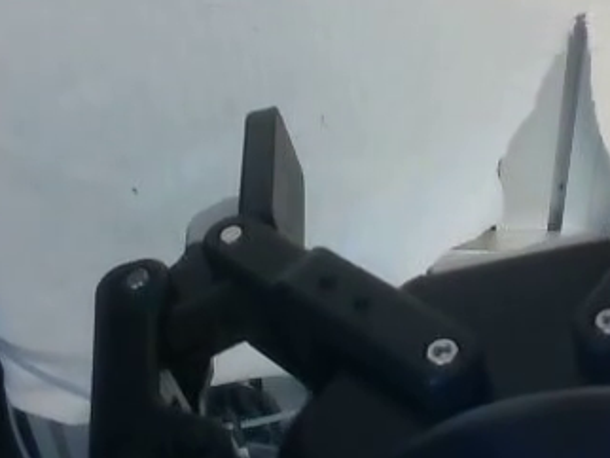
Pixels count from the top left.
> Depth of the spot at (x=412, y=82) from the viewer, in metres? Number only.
0.639
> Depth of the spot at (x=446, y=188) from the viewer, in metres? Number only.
0.687
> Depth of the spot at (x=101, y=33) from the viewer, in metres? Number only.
0.641
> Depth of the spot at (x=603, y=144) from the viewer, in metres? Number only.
0.638
